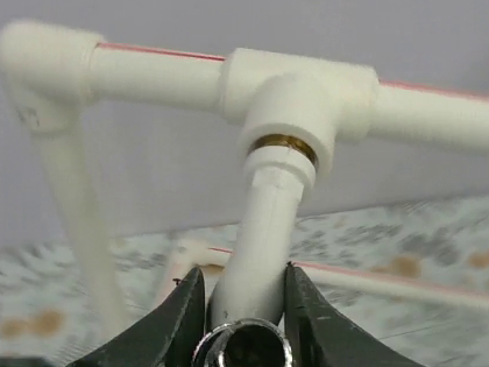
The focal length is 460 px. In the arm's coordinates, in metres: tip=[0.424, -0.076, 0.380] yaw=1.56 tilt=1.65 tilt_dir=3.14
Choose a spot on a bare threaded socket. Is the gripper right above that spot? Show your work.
Bare threaded socket: pixel (241, 366)
Going straight down, the gripper lands at: (246, 281)
Gap right in the picture ≈ -0.004 m
Gap up in the picture ≈ -0.042 m
Picture right, in the arm's axes = (cos(yaw), sin(yaw)) = (cos(1.56), sin(1.56)) = (0.011, 1.000)
Picture up, in the arm's axes = (-sin(yaw), cos(yaw)) = (-1.000, 0.011)
Move = gap right * picture right + gap up * picture up = -0.004 * (0.011, 1.000) + (-0.042) * (-1.000, 0.011) = (0.042, -0.004) m
Goal = tip + move = (0.424, -0.076) + (0.042, -0.004) = (0.466, -0.080) m
Length of the move = sqrt(0.042^2 + (-0.004)^2) = 0.042 m
Lined up (within 0.02 m)? 0.042 >= 0.02, so no
